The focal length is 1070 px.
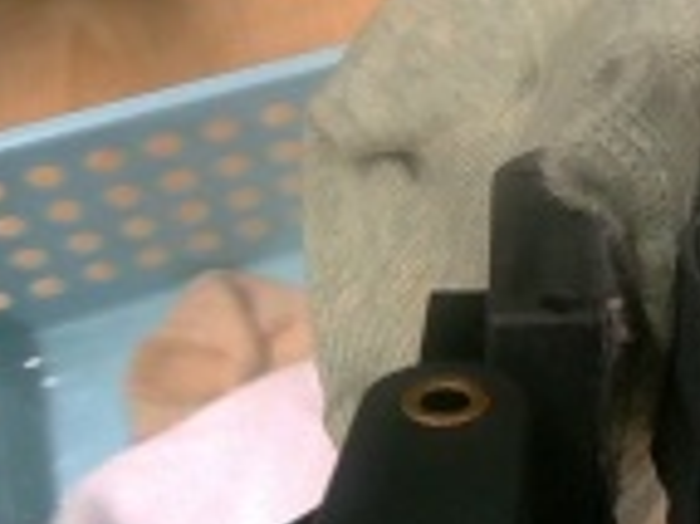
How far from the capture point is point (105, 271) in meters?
0.324

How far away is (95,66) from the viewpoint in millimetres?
394

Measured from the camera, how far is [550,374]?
0.076 metres

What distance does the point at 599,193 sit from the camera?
3.57 inches

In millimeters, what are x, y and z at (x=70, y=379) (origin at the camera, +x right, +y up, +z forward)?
(-80, -34, 331)

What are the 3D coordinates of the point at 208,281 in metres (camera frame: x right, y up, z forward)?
(-0.041, -0.005, 0.329)

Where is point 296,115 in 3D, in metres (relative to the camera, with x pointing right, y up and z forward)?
(-0.013, 0.040, 0.290)

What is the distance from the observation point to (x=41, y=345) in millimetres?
336

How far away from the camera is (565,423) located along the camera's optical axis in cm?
7.6

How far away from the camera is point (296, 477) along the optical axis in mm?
283

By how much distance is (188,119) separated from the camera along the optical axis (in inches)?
11.05

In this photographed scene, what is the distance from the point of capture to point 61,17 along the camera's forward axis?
40.6 centimetres
